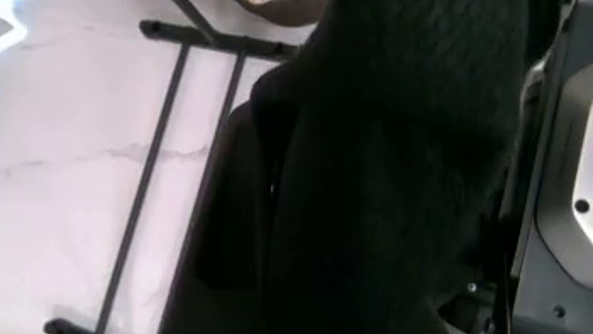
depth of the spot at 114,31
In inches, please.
49.9 inches

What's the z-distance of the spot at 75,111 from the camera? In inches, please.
49.4 inches

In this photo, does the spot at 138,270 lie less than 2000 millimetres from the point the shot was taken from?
yes

